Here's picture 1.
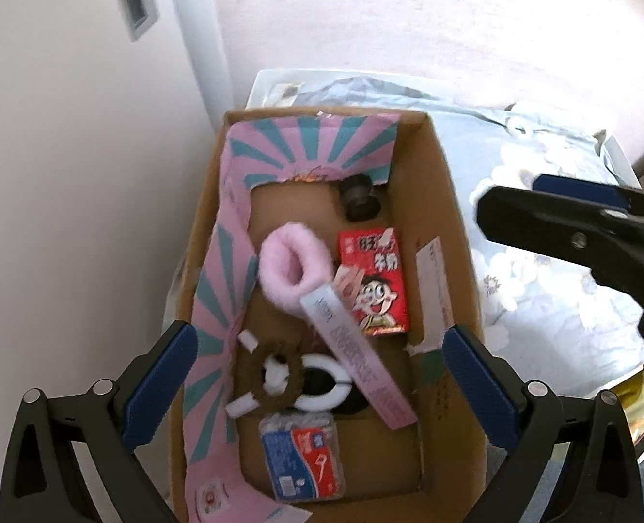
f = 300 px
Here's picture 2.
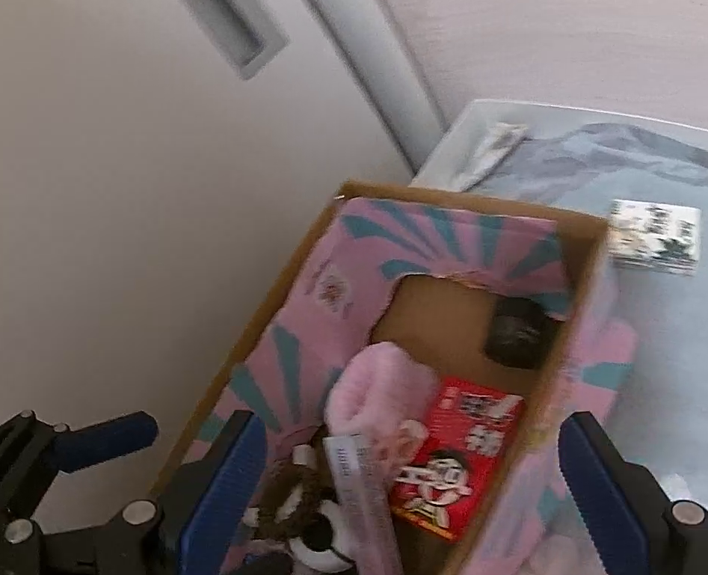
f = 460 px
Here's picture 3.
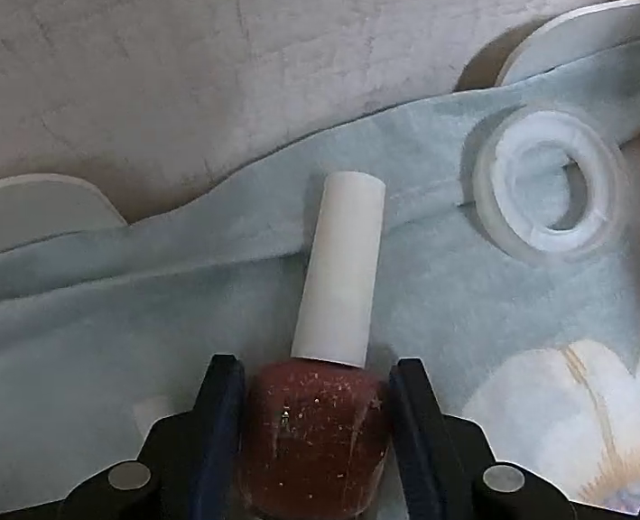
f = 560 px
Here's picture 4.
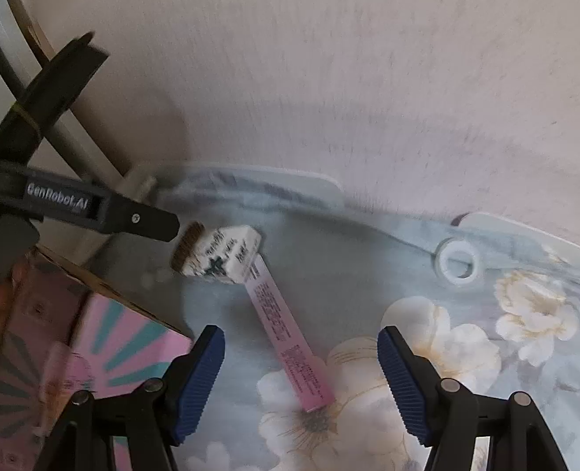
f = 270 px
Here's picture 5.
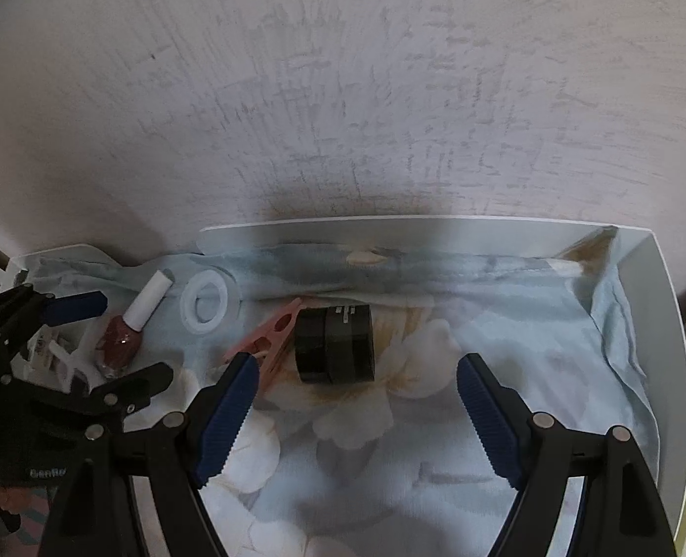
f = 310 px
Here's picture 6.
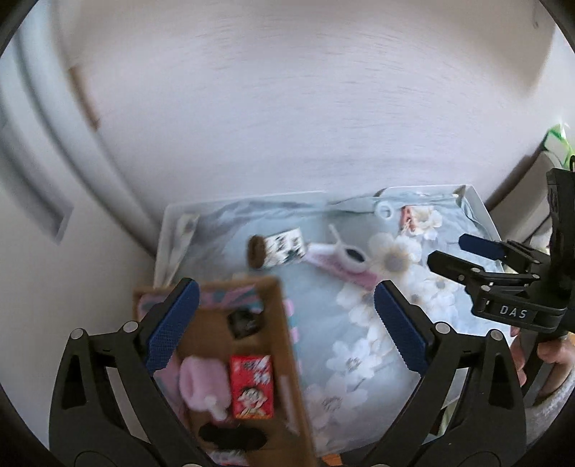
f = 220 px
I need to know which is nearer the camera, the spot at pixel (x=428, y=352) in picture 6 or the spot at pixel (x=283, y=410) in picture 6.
The spot at pixel (x=428, y=352) in picture 6

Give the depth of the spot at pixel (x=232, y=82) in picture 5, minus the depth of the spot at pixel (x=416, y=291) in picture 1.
-5.8 inches

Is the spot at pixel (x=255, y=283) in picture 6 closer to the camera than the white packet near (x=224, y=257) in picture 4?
Nope

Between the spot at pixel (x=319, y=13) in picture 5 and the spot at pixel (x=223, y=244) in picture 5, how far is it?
About 5.8 inches

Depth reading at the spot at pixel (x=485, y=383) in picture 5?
About 3.4 inches

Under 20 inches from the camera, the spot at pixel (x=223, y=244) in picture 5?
Yep

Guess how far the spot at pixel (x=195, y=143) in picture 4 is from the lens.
About 8.6 inches

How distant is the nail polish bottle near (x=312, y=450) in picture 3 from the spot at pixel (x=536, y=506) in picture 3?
About 1.9 inches

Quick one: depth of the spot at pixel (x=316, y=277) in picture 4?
About 7.6 inches

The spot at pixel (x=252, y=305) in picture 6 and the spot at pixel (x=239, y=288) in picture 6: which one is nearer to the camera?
The spot at pixel (x=239, y=288) in picture 6

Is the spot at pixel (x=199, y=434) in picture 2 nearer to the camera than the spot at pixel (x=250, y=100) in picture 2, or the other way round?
The spot at pixel (x=199, y=434) in picture 2

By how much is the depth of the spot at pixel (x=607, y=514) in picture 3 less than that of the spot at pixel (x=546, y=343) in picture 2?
7.2 inches

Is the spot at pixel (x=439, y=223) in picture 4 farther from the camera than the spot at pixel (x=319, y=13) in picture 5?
Yep

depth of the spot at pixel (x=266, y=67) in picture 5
About 3.4 inches

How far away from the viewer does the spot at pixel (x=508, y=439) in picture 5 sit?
About 2.5 inches

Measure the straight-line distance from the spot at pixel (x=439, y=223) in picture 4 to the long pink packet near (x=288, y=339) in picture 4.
About 5.5 inches

